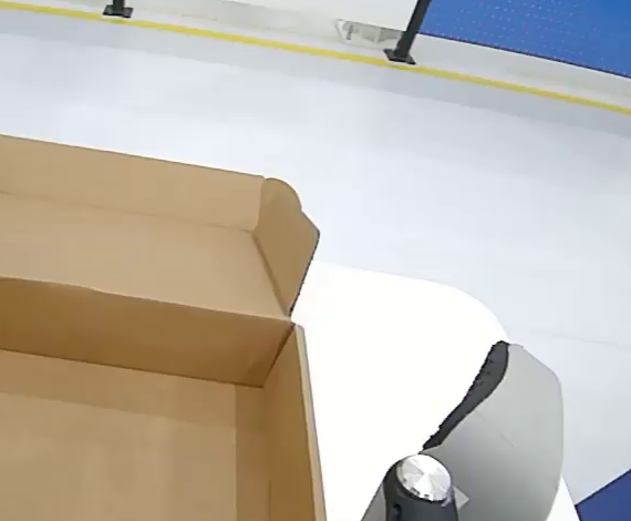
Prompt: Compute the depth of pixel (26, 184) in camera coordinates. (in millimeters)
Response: I'd estimate 473 mm.

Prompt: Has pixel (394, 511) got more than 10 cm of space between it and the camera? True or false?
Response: False.

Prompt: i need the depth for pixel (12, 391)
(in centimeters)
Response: That's 30.5 cm.

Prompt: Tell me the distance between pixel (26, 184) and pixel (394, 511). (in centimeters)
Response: They're about 50.1 cm apart.

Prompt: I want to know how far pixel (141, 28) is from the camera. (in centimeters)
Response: Depth: 253.3 cm.

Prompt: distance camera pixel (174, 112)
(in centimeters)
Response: About 200.7 cm.

